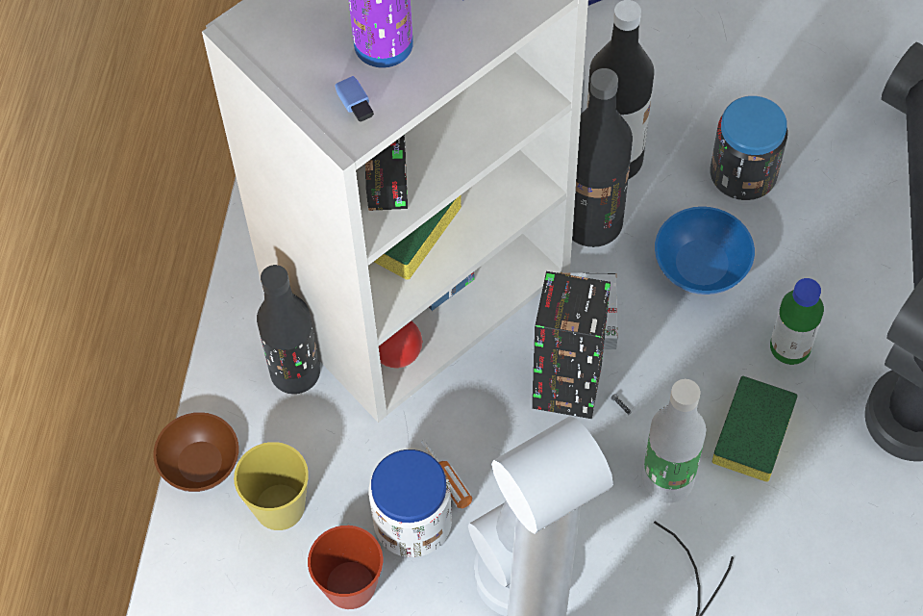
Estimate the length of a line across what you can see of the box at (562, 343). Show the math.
Physical size ≈ 7.5 cm
Edges: (535, 340), (602, 349)
Size in pixels = √((602 - 535)² + (349 - 340)²) = 68 px
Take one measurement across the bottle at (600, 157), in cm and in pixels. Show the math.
Physical size ≈ 6.2 cm
Edges: (578, 156), (630, 160)
Size in pixels = √((630 - 578)² + (160 - 156)²) = 52 px
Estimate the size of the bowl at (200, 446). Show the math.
Physical size ≈ 9.6 cm
Edges: (166, 481), (226, 421)
Size in pixels = √((226 - 166)² + (481 - 421)²) = 85 px
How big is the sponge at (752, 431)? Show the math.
Physical size ≈ 11.0 cm
Edges: (739, 471), (769, 385)
Size in pixels = √((769 - 739)² + (471 - 385)²) = 91 px
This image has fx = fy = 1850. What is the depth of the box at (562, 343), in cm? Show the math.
Depth = focal length · physical size / size in pixels = 1850 · 7.5 / 68 = 204.0 cm
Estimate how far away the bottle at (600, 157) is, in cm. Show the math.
Depth = focal length · physical size / size in pixels = 1850 · 6.2 / 52 = 220.6 cm
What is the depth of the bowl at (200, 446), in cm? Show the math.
Depth = focal length · physical size / size in pixels = 1850 · 9.6 / 85 = 208.9 cm
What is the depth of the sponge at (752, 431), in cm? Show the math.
Depth = focal length · physical size / size in pixels = 1850 · 11.0 / 91 = 223.6 cm
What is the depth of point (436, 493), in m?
2.005
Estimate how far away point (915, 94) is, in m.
2.239
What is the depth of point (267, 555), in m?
2.097
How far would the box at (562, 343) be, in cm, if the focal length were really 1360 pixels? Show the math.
Depth = focal length · physical size / size in pixels = 1360 · 7.5 / 68 = 150.0 cm
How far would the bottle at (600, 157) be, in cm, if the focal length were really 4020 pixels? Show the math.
Depth = focal length · physical size / size in pixels = 4020 · 6.2 / 52 = 479.3 cm
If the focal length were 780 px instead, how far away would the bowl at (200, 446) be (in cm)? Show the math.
Depth = focal length · physical size / size in pixels = 780 · 9.6 / 85 = 88.1 cm
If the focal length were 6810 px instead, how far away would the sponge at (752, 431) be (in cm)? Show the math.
Depth = focal length · physical size / size in pixels = 6810 · 11.0 / 91 = 823.2 cm
